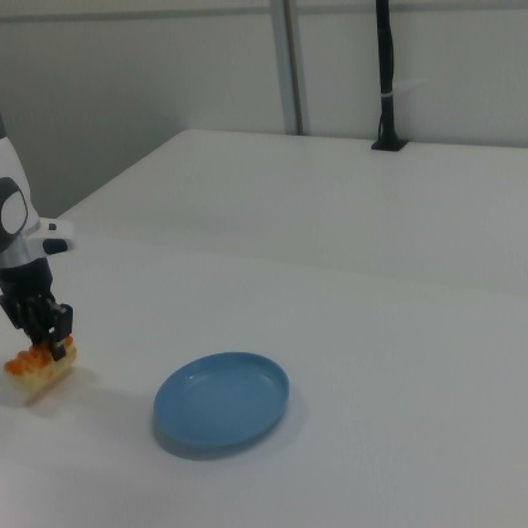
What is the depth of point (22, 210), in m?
1.015
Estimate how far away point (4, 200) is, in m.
0.968
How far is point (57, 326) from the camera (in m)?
1.139
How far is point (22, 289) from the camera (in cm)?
110.7
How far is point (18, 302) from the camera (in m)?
1.152
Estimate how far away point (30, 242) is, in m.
1.073
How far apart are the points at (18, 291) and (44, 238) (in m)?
0.092
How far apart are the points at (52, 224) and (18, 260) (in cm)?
7.5
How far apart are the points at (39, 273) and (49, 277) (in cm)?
2.5
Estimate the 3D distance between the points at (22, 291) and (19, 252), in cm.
6.5
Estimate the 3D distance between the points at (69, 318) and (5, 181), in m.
0.240
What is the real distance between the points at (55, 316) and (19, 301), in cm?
7.4
